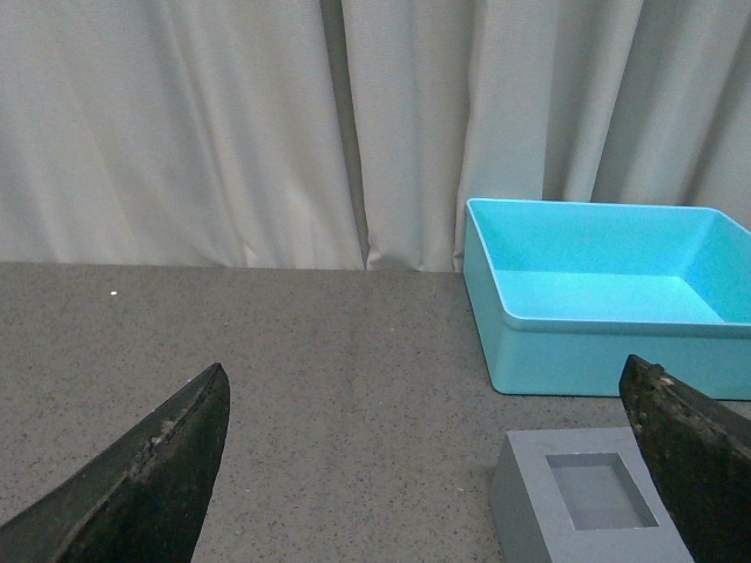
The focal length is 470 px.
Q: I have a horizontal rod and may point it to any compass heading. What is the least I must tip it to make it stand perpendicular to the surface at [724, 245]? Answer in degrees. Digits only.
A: 6
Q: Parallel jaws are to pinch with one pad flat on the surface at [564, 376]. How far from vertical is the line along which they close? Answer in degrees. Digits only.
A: 83
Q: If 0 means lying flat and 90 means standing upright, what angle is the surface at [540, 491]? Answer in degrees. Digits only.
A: 2
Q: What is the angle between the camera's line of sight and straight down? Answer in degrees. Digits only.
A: 57
